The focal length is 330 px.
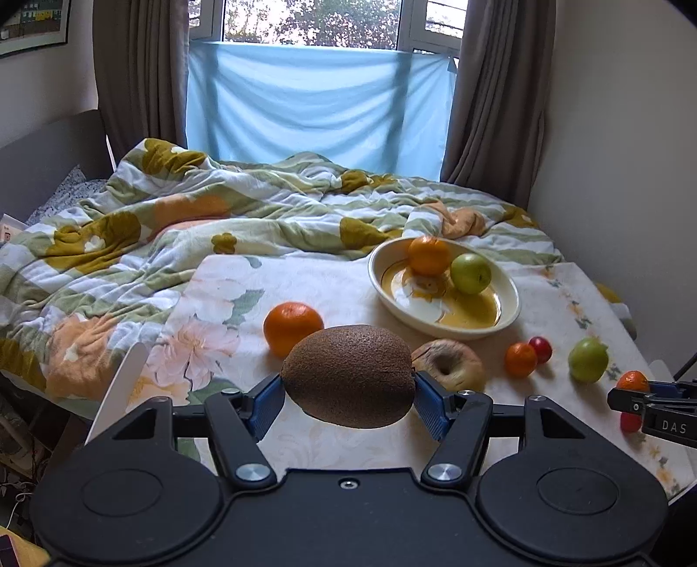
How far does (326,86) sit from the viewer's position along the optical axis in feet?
4.143

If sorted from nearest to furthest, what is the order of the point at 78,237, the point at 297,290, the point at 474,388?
the point at 474,388
the point at 297,290
the point at 78,237

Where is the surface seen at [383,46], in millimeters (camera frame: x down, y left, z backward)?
(-1208, -161, -1162)

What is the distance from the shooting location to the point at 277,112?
4.367ft

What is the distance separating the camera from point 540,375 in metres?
0.316

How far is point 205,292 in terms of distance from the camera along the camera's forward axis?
14.69 inches

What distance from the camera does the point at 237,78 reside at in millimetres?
1197

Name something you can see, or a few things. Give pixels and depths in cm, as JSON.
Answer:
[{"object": "kiwi", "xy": [348, 376], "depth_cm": 12.2}]

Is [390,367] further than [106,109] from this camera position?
No

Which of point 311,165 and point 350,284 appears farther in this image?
point 311,165

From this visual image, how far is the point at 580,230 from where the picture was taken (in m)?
0.984

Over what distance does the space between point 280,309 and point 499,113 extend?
57.47 inches

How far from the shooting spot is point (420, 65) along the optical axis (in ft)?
3.925

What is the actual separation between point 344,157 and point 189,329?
139.5 cm

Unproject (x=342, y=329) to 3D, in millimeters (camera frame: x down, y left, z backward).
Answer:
(11, 3, -138)

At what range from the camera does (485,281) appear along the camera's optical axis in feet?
1.256

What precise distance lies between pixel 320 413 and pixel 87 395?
63.5cm

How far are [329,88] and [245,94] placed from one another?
1.321 ft
